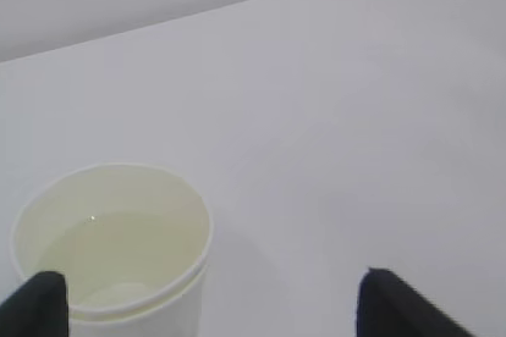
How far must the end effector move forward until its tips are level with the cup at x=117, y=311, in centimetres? 5cm or so.
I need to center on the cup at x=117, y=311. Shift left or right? Left for the cup at x=117, y=311.
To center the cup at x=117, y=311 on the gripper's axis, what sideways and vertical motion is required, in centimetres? Move the gripper 3cm left and 4cm down.
